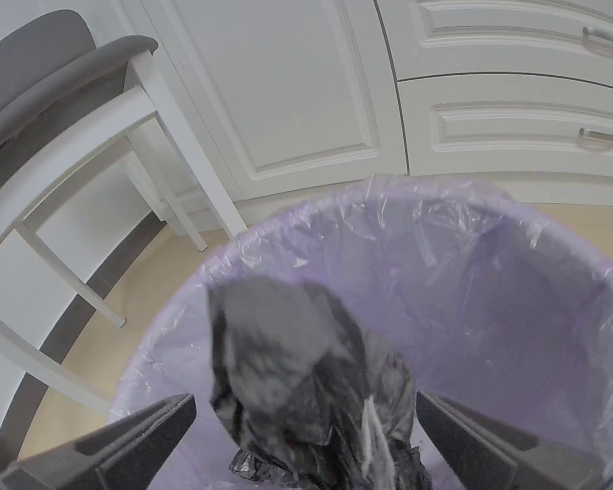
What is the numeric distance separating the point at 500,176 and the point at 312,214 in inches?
18.62

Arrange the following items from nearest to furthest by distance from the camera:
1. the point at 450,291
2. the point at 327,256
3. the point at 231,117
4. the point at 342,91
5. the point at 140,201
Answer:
the point at 450,291
the point at 327,256
the point at 342,91
the point at 231,117
the point at 140,201

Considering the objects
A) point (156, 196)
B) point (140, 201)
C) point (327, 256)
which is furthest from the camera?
point (140, 201)

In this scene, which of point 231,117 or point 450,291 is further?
point 231,117

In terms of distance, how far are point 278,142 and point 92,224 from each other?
0.761 meters

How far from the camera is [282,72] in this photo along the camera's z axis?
393 millimetres

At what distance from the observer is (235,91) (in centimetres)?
43.5

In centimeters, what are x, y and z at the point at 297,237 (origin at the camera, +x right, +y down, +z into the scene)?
(-0.6, -0.5, 14.9)

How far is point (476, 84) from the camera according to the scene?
0.310 metres

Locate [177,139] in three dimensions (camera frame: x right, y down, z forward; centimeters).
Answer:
(-15.1, -12.9, 25.5)

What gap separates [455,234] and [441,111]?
0.371m

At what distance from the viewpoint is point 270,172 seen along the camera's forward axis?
1.811ft

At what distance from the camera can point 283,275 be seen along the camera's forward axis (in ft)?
0.495

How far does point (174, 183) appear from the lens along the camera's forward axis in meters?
0.651

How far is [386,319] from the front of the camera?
0.519 ft

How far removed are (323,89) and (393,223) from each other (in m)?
0.377

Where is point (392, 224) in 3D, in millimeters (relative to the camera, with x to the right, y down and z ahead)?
(49, -13, 134)

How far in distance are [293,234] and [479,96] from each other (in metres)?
0.422

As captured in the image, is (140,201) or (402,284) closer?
(402,284)

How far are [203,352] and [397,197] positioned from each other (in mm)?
144

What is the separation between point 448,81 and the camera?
32.4 centimetres

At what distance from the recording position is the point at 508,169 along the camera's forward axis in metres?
0.375

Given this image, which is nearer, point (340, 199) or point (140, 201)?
point (340, 199)
